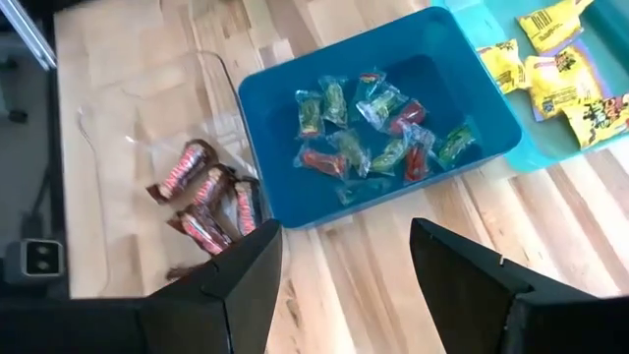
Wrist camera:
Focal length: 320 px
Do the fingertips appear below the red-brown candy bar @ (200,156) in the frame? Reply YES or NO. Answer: YES
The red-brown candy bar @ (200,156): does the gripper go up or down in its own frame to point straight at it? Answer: down
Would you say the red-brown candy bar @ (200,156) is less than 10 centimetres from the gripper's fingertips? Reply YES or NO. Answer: NO
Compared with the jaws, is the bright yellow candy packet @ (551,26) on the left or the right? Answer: right
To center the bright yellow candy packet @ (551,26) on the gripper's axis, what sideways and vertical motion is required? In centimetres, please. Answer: right by 26.5 centimetres / up by 9.2 centimetres
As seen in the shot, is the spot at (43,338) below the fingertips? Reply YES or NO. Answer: YES
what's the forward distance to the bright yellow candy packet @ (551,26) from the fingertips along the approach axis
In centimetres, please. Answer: 32.2 centimetres
